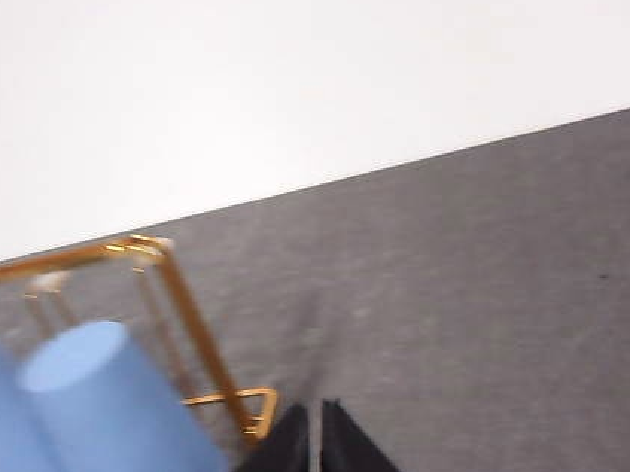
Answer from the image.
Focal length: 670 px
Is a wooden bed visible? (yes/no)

No

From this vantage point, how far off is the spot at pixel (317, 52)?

~72.9 cm

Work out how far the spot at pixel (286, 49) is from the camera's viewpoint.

~73.2 cm

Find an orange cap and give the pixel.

I can't find the orange cap in this picture.

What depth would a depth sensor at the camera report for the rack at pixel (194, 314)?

~40.3 cm

